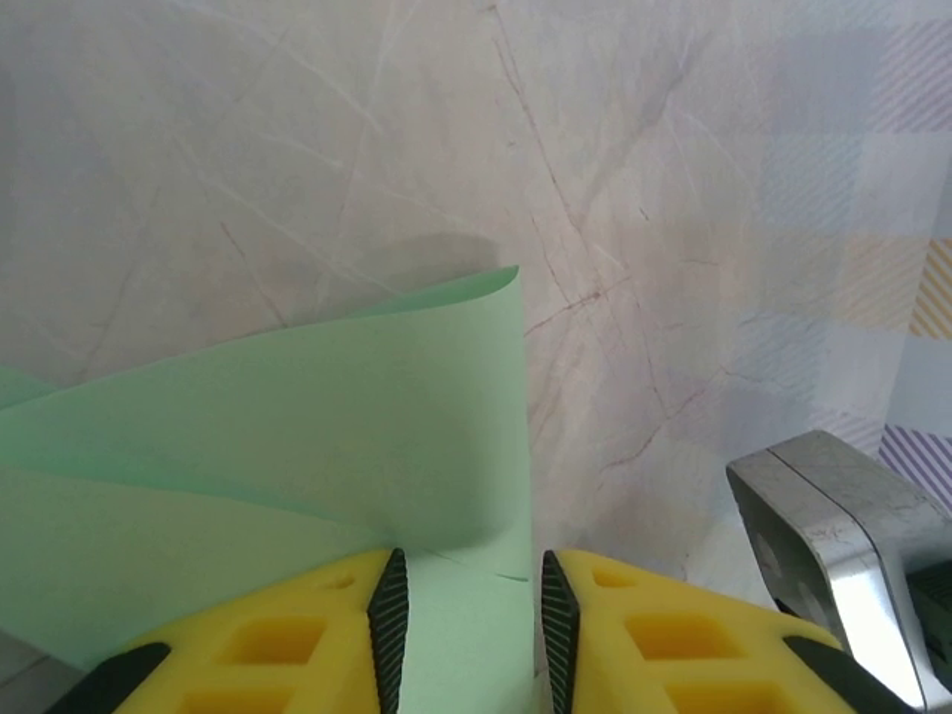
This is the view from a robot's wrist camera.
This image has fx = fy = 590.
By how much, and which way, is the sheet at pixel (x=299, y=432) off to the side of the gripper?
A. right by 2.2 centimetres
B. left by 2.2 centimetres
B.
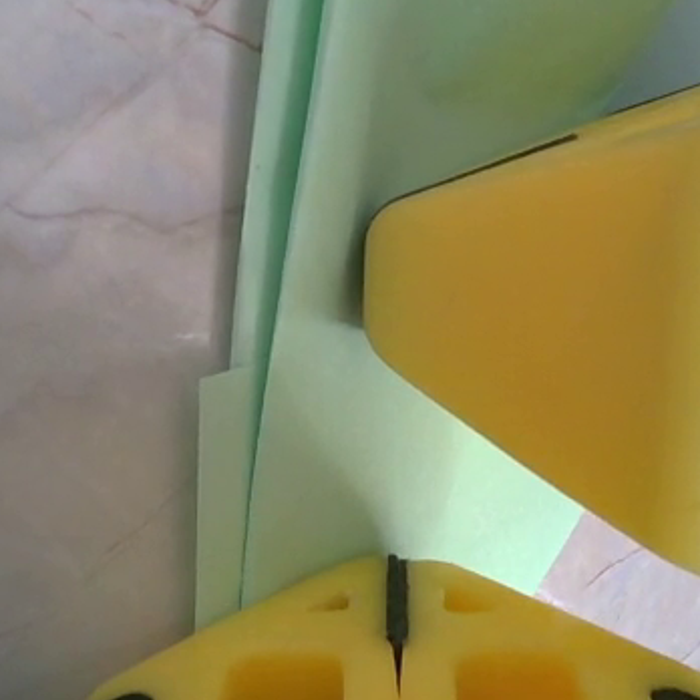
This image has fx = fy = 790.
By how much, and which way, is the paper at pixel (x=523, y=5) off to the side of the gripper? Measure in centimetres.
right by 1.4 centimetres
